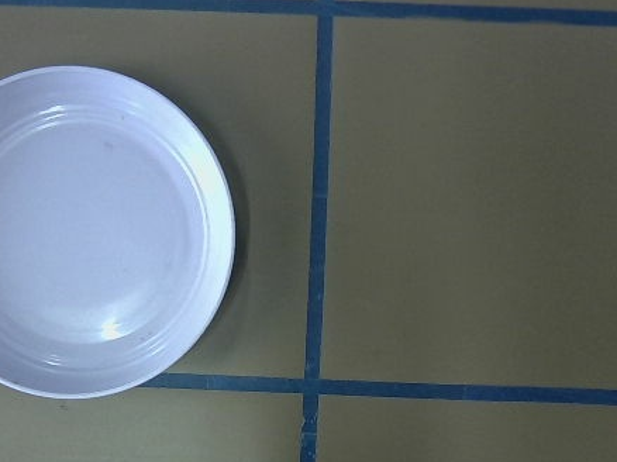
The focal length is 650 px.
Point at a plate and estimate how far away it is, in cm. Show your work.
Position in the image: (69, 216)
Opposite edges: (69, 66), (69, 397)
Apparent span = 397 - 66 = 331 px
Real span ~ 19.6 cm
Depth = focal length * real span / apparent span = 650 * 19.6 / 331 = 38.5 cm
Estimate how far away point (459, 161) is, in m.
0.407
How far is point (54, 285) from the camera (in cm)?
41.0
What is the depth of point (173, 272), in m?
0.409
